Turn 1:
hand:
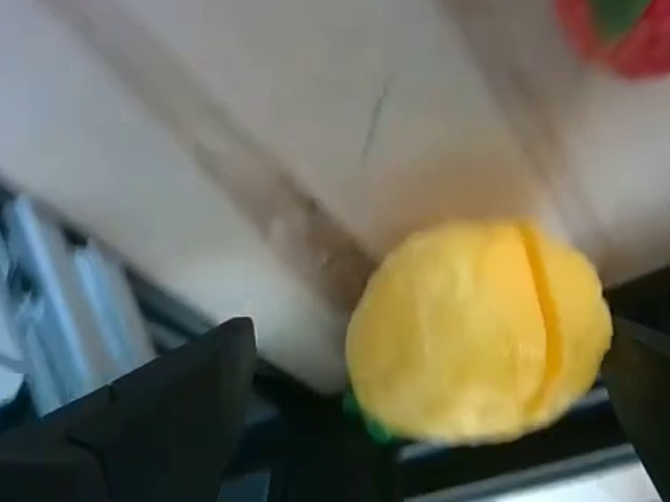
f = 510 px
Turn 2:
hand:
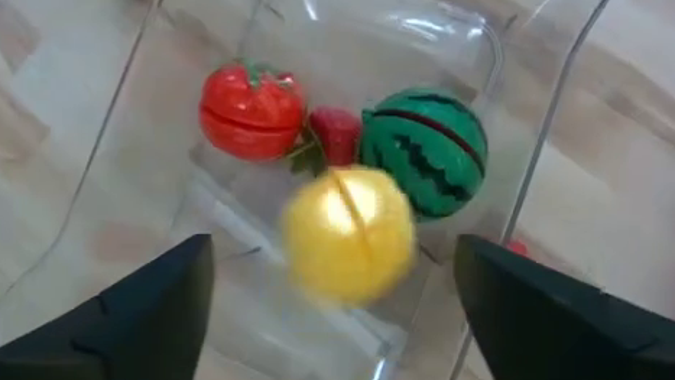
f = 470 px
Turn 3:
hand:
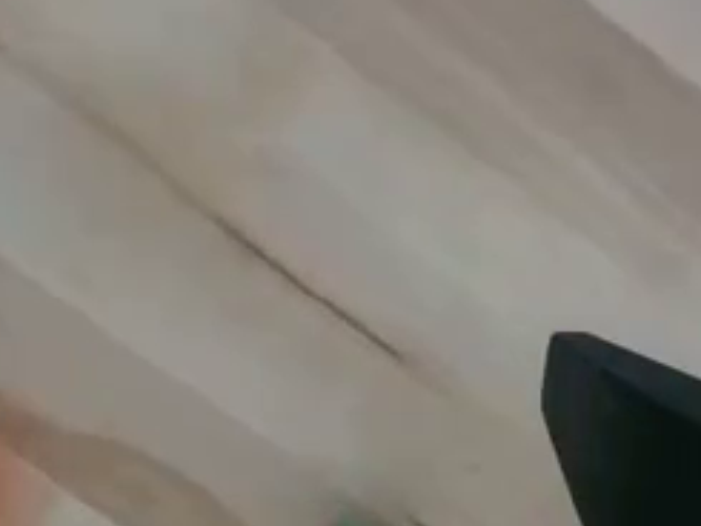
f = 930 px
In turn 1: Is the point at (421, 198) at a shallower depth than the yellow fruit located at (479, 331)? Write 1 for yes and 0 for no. 0
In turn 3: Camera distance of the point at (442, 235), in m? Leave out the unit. 0.237
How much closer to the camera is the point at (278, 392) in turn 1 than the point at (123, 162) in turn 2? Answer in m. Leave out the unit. 0.107
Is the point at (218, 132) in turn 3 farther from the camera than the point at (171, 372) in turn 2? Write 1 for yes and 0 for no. 1
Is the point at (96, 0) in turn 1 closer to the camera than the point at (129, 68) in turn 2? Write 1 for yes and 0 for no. 1
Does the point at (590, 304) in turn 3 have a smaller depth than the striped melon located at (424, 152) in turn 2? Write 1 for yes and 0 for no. 0
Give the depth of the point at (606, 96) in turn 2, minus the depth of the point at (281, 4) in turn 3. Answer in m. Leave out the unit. 0.041
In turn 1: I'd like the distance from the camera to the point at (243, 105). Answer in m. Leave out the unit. 0.105
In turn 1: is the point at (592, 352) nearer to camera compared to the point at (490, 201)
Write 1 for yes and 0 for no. 1
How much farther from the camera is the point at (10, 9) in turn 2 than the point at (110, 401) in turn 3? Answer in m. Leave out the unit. 0.052
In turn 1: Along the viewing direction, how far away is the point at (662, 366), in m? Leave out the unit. 0.081
